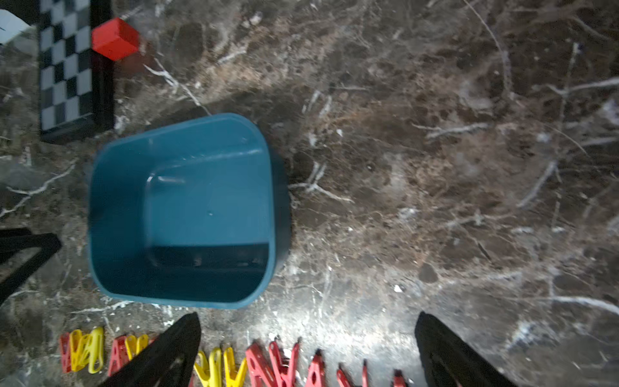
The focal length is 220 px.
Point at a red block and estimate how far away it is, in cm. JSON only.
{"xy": [114, 35], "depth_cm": 31.1}
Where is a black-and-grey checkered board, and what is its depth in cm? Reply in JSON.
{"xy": [65, 15], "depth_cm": 34.8}
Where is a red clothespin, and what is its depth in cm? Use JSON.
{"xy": [284, 372], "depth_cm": 23.4}
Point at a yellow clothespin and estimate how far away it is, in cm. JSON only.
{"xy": [209, 372], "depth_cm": 26.7}
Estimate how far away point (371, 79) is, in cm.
22.5
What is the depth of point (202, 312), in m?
0.283
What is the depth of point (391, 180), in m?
0.215
